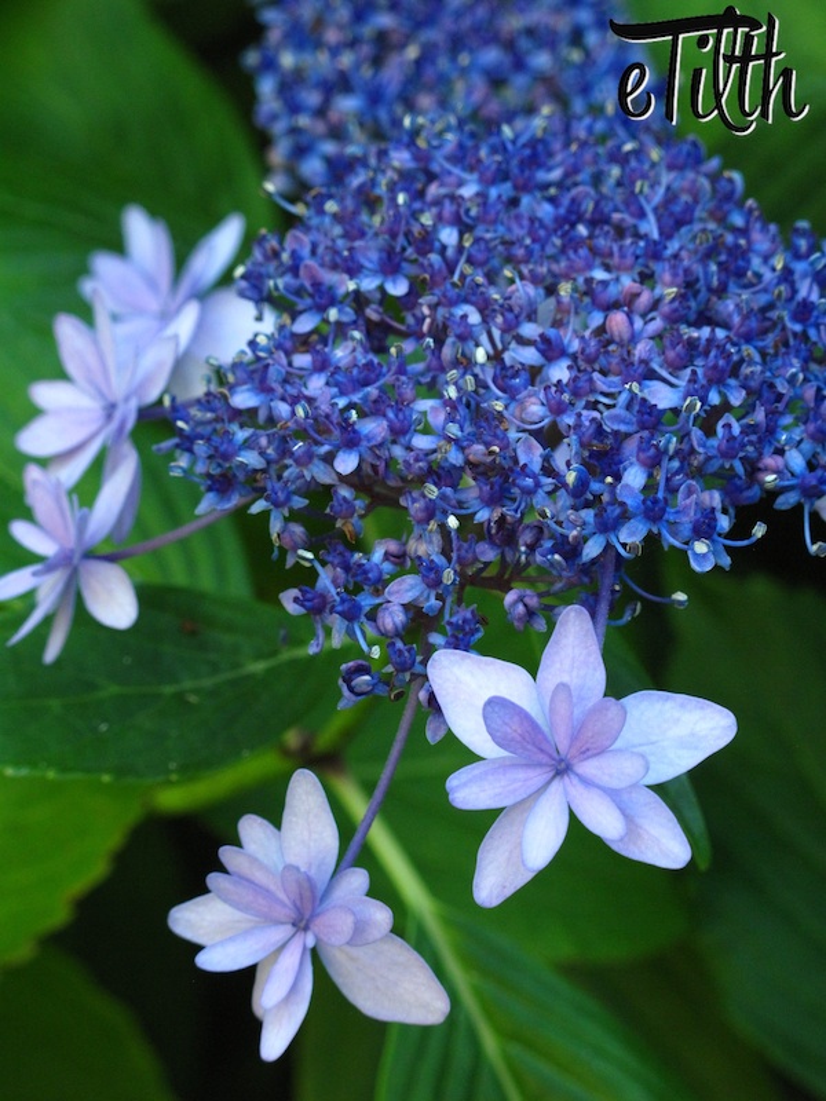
A grasp on the flower petal @ (387, 981) requires a jaw opening of about 1.2 cm.
Judging from the image, the flower petal @ (387, 981) is about 2.1 cm long.
The physical width of the pale lavender sterile floret @ (567, 754) comes out to 4.1 cm.
The segment joining the flower stem @ (384, 775) and the flower petal @ (387, 981) has a length of 3.0 cm.
